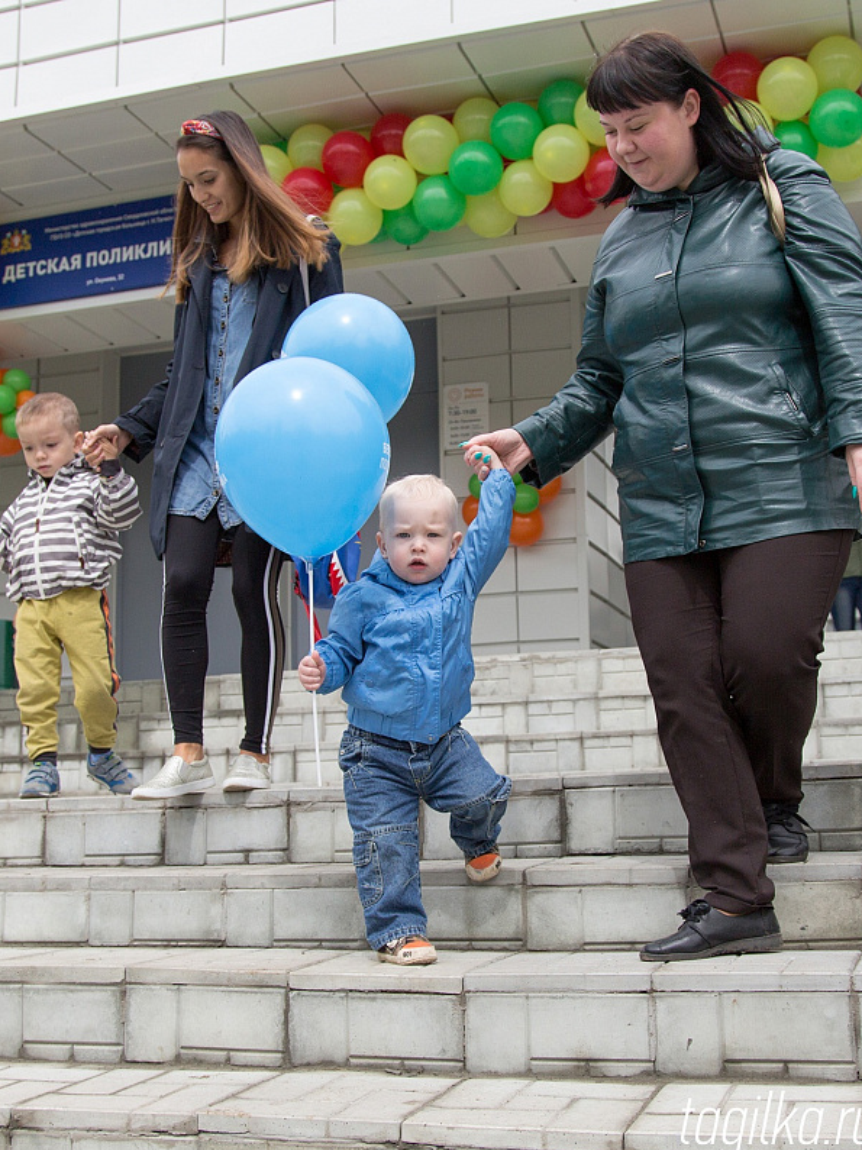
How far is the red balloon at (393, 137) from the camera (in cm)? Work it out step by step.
Endpoints: (392, 112), (392, 154)
Physical span: about 21.8 cm
Apparent span = 154 - 112 = 42 px
Focal length: about 1260 px
Distance from the camera = focal length * physical span / apparent span = 1260 * 21.8 / 42 = 654.0 cm
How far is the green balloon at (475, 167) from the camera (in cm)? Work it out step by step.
Endpoints: (475, 139), (475, 195)
Physical span: about 28.0 cm
Apparent span = 195 - 139 = 56 px
Distance from the camera = focal length * physical span / apparent span = 1260 * 28.0 / 56 = 630.0 cm
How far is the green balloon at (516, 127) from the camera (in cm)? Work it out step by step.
Endpoints: (516, 101), (516, 160)
Physical span: about 29.2 cm
Apparent span = 160 - 101 = 59 px
Distance from the camera = focal length * physical span / apparent span = 1260 * 29.2 / 59 = 623.6 cm
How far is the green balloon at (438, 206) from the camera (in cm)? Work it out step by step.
Endpoints: (439, 174), (439, 231)
Physical span: about 29.0 cm
Apparent span = 231 - 174 = 57 px
Distance from the camera = focal length * physical span / apparent span = 1260 * 29.0 / 57 = 641.1 cm
